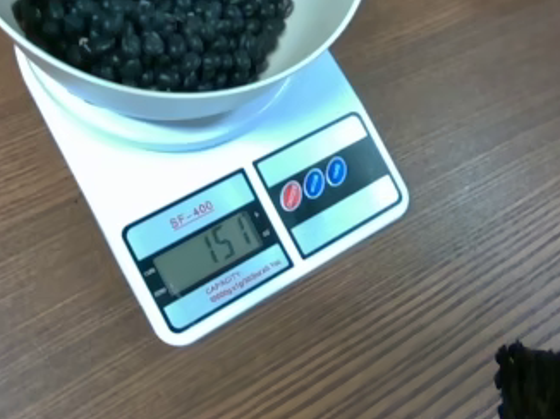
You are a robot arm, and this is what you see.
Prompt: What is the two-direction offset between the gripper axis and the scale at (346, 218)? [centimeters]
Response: 5 right, 8 down

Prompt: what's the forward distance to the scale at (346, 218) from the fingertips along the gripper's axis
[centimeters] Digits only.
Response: 18

